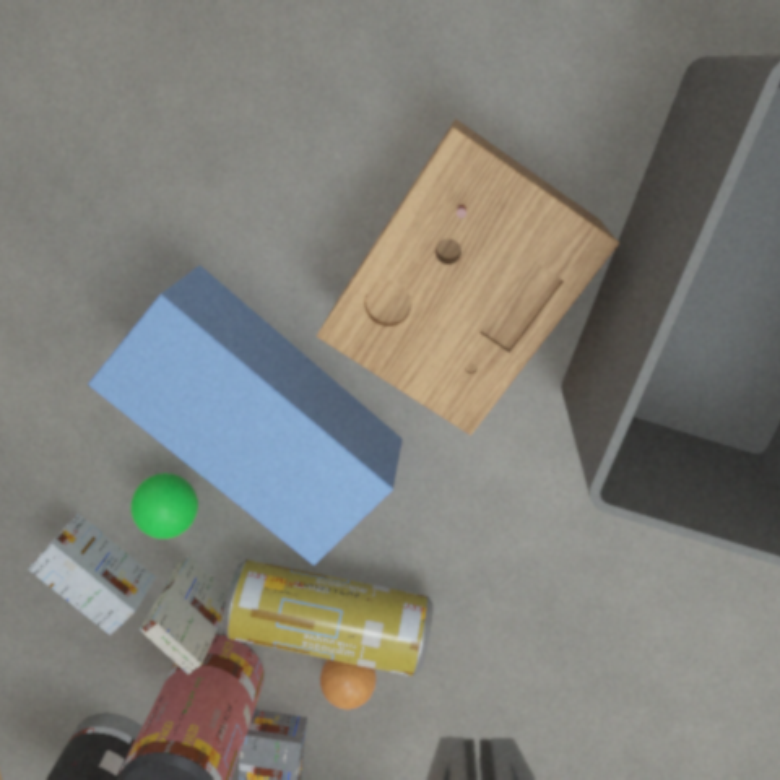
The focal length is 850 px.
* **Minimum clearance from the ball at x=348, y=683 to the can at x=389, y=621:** 8 mm
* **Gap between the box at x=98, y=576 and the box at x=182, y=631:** 20 mm
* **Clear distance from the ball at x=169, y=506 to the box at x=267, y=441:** 45 mm
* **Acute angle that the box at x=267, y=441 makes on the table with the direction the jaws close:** 42 deg
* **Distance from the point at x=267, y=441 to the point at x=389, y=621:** 155 mm
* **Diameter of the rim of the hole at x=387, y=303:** 25 mm
